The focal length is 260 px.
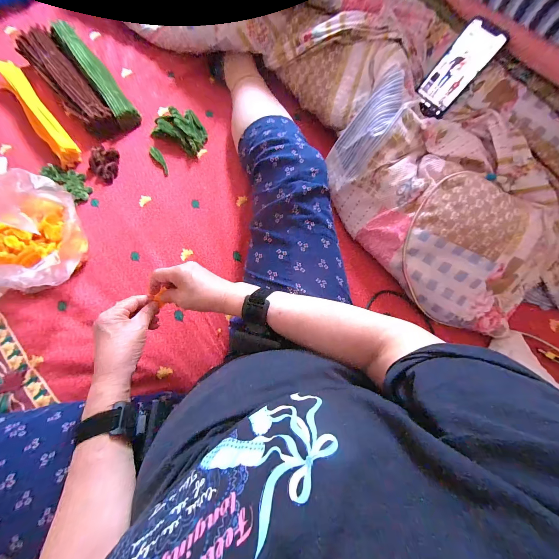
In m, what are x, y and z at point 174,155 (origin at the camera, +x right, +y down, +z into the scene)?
(-0.229, -0.271, 0.561)

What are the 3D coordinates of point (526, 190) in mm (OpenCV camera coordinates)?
(411, -148, 425)

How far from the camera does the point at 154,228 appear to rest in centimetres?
52.7

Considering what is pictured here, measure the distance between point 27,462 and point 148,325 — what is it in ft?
0.828

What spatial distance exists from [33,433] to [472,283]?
725 millimetres

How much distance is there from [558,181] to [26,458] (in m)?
0.917

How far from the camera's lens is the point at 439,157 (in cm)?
44.6

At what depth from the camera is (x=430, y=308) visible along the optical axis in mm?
457

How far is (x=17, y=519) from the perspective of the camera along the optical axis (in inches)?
12.74

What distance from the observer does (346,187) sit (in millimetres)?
496

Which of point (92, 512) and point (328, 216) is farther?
point (328, 216)

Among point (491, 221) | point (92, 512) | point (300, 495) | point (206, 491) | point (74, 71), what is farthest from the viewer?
point (74, 71)

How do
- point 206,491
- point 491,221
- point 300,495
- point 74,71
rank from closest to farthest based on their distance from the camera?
point 300,495, point 206,491, point 491,221, point 74,71

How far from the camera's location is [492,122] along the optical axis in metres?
0.440

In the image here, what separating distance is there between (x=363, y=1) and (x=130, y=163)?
0.552 m

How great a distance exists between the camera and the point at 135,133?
56.9cm

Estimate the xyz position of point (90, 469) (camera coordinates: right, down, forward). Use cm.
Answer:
(-20.0, 20.1, 27.1)

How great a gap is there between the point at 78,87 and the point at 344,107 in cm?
56.9

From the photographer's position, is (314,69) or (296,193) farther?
(314,69)

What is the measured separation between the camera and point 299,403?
209mm

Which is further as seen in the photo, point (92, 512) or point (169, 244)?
point (169, 244)

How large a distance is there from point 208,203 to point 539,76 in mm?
610

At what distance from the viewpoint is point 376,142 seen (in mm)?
434
